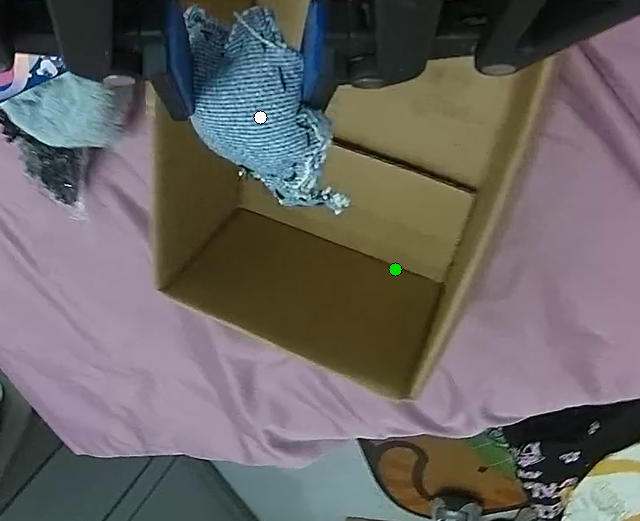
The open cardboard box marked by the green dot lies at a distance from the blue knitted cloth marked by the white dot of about 21.7 cm.
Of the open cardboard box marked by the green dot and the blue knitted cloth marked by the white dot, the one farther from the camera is the open cardboard box.
